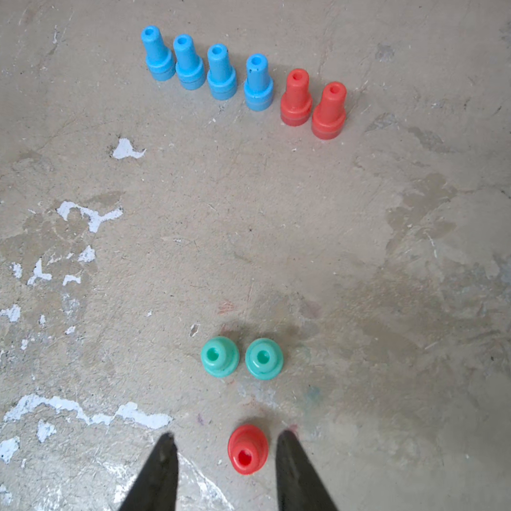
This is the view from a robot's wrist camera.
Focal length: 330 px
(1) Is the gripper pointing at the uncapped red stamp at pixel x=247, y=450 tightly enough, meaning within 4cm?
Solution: no
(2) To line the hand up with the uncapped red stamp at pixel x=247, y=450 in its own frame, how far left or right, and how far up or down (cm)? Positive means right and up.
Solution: (1.2, -8.7)
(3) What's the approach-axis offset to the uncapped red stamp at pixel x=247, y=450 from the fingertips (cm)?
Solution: 6.3
